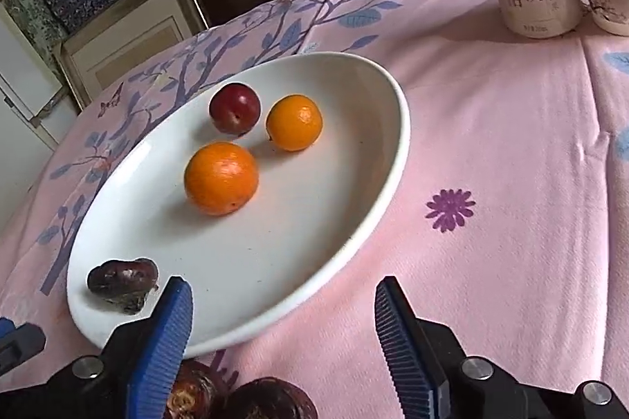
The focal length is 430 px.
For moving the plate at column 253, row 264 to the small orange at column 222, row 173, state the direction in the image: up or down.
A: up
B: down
A
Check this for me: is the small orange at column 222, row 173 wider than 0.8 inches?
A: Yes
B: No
A
